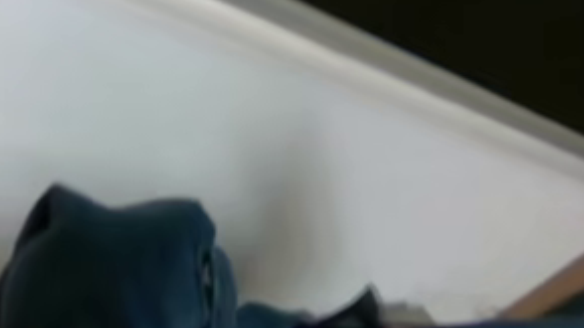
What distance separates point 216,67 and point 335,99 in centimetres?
11.8

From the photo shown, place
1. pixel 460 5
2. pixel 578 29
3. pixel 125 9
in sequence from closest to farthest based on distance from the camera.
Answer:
pixel 125 9 < pixel 460 5 < pixel 578 29

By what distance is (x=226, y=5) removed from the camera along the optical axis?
1.420ft

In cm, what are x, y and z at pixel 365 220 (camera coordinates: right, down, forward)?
(7.0, 5.7, 68.7)

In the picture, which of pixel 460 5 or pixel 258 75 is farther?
pixel 460 5

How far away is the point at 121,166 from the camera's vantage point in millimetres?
486

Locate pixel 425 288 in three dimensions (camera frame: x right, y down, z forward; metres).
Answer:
(0.163, 0.158, 0.871)

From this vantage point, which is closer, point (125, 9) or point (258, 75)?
point (125, 9)

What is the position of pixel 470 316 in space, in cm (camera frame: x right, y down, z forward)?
(24.8, 22.1, 100.4)

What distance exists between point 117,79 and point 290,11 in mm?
141

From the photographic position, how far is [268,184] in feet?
1.900

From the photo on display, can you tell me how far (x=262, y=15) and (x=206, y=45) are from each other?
4.8 centimetres

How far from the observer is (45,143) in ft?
1.437

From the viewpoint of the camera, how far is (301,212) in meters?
0.632

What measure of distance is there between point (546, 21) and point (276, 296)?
384mm

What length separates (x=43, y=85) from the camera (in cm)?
40.2

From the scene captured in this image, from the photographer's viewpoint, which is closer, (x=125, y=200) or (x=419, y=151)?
(x=125, y=200)

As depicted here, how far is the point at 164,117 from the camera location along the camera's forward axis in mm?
468

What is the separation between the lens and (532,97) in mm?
751

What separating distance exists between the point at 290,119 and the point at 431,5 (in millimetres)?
172

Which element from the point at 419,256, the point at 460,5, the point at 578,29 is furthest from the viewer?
the point at 419,256

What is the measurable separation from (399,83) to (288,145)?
10.4 centimetres

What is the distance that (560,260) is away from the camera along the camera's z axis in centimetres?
97.1
